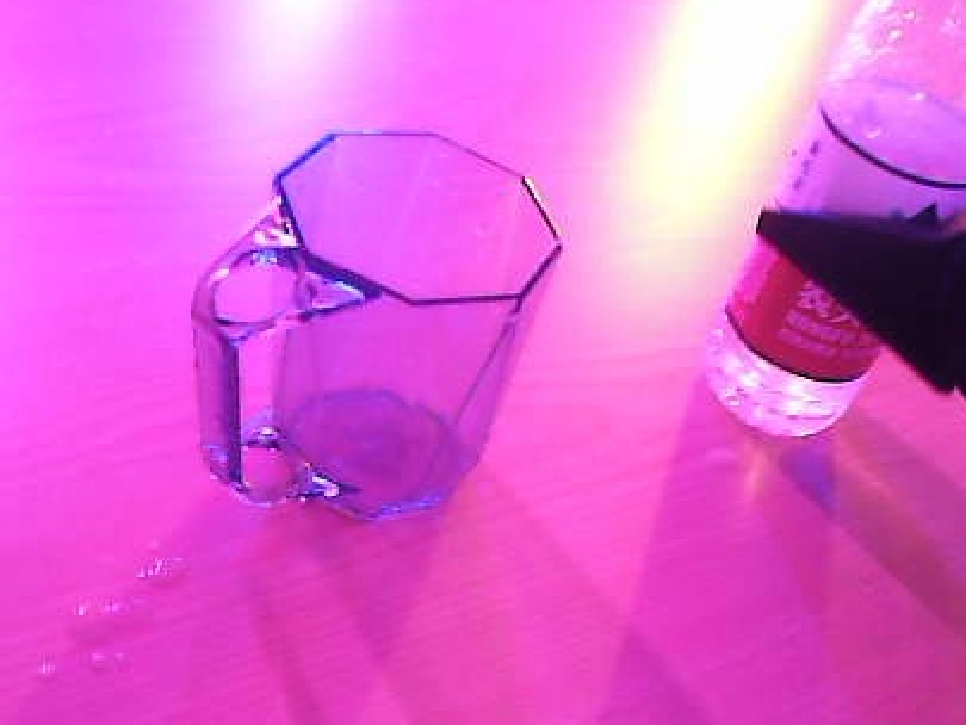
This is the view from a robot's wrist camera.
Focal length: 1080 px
If a divider were set up midway between the mug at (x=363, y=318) and the bottle at (x=940, y=63), which compartment would the bottle at (x=940, y=63) end up in, from the camera's view: left or right?
right
To drag a cursor across this photo from the bottle at (x=940, y=63) to the mug, which way would you move the mouse, left or right?
left
